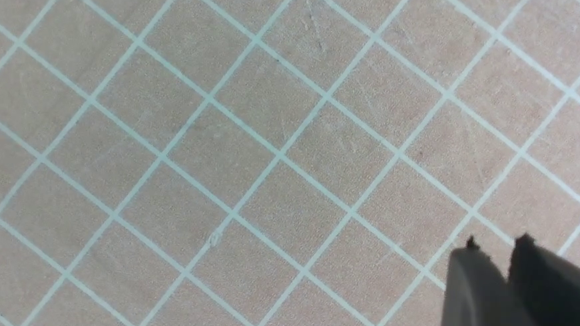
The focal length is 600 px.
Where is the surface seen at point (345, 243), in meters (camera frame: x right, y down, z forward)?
(0.030, 0.043, 0.324)

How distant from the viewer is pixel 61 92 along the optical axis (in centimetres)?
31.9

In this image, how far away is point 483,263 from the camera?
0.104 m

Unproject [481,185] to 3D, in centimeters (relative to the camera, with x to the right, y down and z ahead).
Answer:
(10.1, 1.2, 32.6)

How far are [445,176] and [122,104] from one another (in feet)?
0.580

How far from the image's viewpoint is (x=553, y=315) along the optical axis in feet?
0.301

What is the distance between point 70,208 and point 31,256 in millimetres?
33

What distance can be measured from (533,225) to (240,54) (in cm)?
17.9

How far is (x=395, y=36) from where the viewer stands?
0.325m

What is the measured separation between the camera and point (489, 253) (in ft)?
1.071

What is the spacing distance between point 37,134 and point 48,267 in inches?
2.82

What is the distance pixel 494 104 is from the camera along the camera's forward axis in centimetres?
32.6

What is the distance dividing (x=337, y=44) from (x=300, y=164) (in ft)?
0.221

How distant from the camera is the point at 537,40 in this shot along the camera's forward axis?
0.327 metres

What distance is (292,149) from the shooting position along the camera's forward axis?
0.323m

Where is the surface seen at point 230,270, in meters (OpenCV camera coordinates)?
(-0.032, 0.057, 0.322)

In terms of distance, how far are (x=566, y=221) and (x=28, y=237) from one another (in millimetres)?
285

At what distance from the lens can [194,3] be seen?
1.054 feet
